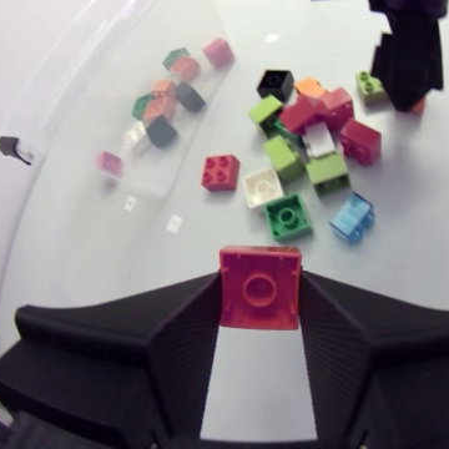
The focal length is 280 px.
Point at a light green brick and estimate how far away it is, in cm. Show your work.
Pixel: (286, 160)
Opposite edges: (274, 138), (295, 179)
Span in pixels = √((295 - 274)² + (179 - 138)²) = 46 px
Real span ≈ 4.1 cm
Distance = focal length · real span / span in pixels = 280 · 4.1 / 46 = 25.0 cm
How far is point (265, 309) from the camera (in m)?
0.10
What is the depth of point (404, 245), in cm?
20.7
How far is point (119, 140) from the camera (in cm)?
22.6
